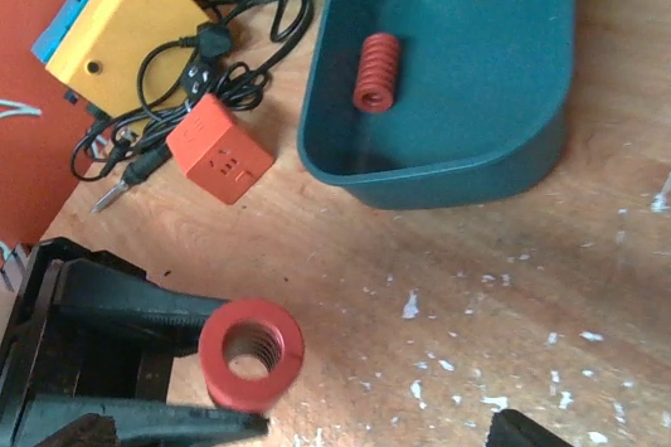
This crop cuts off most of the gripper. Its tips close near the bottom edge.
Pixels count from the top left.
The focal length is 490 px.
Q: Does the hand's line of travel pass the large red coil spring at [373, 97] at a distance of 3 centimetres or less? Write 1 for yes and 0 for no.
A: 0
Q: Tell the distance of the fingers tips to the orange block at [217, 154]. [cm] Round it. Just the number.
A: 33
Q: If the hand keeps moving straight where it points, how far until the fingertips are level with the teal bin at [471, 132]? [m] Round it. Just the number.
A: 0.26
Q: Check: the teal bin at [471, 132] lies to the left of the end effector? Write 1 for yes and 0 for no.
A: 0
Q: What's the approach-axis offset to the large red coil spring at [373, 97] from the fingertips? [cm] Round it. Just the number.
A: 32
